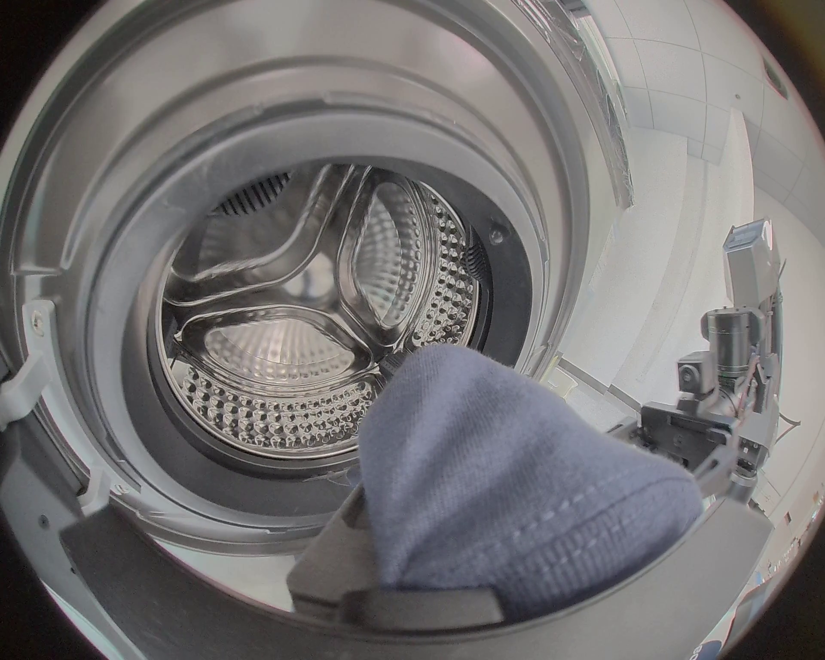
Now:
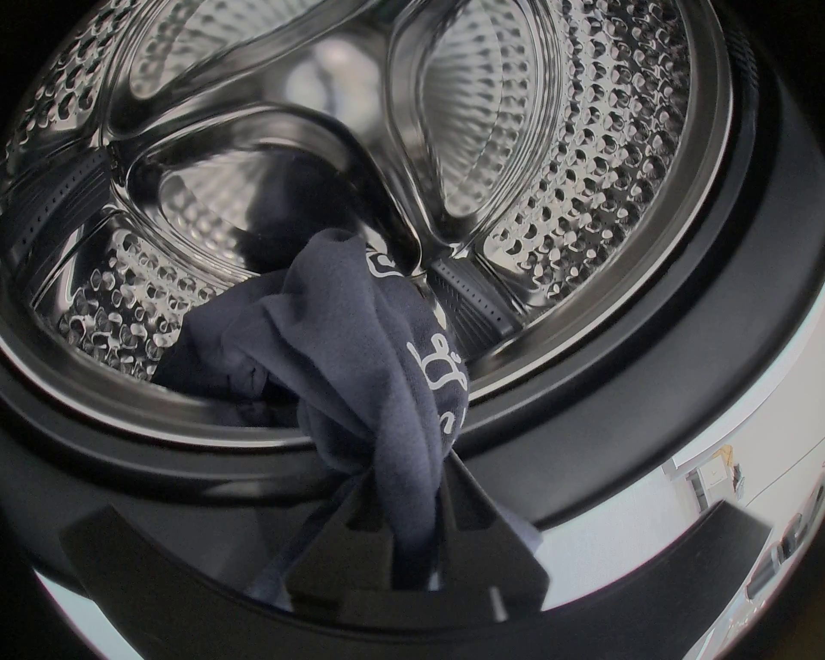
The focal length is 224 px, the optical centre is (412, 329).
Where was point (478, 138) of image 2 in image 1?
[390, 283]
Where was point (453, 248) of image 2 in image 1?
[392, 346]
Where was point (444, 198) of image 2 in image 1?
[378, 321]
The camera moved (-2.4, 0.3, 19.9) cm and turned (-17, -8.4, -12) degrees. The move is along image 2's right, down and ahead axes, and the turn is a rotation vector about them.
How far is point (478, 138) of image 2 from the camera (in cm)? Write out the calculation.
Same point in image 1: (390, 283)
Lens distortion: too large to triangulate
Depth: about 20.9 cm
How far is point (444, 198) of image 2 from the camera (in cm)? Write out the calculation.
Same point in image 1: (378, 321)
Lens distortion: too large to triangulate
Depth: about 25.7 cm
